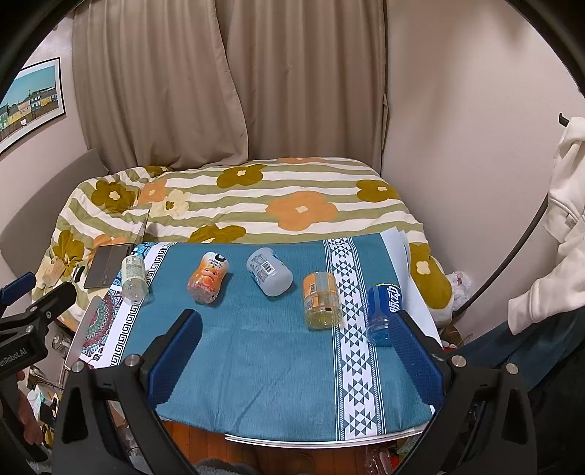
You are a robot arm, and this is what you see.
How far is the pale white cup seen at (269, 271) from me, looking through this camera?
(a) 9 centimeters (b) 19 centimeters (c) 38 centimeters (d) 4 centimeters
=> (c)
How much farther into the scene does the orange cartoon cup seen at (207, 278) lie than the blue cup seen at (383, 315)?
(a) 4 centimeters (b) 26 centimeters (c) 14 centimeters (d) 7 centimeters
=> (d)
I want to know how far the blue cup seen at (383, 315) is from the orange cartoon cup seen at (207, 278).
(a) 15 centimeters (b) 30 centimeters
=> (b)
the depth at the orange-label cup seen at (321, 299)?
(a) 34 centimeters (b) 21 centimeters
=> (a)
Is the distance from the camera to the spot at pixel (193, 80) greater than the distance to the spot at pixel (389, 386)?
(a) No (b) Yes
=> (b)
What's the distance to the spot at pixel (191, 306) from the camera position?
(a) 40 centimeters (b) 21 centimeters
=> (a)
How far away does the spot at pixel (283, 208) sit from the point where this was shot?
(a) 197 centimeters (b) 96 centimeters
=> (b)
